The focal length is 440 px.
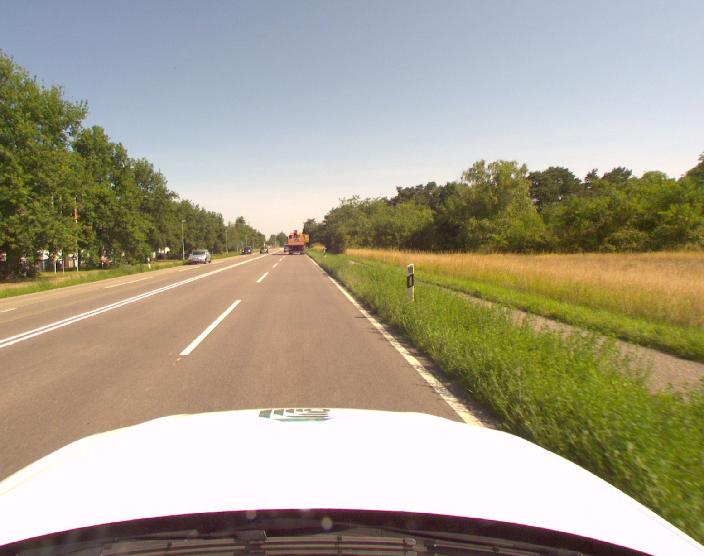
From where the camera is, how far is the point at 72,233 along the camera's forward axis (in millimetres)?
27177

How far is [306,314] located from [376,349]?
337cm

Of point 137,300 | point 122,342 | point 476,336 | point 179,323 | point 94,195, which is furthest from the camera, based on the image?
point 94,195

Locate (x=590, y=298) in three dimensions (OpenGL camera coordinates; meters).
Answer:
(5.03, -0.38, -10.44)

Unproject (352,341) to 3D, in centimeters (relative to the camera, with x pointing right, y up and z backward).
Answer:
(-5, -98, -710)

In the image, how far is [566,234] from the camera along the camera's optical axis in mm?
41117

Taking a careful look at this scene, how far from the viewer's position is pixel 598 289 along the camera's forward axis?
10.4m

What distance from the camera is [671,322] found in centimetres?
820

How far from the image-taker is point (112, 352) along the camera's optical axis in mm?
6058

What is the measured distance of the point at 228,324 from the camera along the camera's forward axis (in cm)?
830

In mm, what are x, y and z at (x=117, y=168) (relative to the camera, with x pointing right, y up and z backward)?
(-25171, 11474, -43191)

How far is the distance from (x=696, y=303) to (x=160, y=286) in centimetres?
1553

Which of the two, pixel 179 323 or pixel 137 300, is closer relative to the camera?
pixel 179 323

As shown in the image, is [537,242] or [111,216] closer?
[111,216]

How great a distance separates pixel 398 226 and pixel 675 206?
2601 centimetres

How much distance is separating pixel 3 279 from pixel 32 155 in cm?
902

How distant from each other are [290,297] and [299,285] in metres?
3.42

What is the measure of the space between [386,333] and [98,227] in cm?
4416

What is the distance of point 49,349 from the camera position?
6.18 metres

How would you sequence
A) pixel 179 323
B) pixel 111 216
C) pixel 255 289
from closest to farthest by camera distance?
pixel 179 323, pixel 255 289, pixel 111 216

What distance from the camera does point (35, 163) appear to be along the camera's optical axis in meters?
25.6

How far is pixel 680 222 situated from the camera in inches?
1418

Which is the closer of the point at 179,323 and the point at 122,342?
the point at 122,342
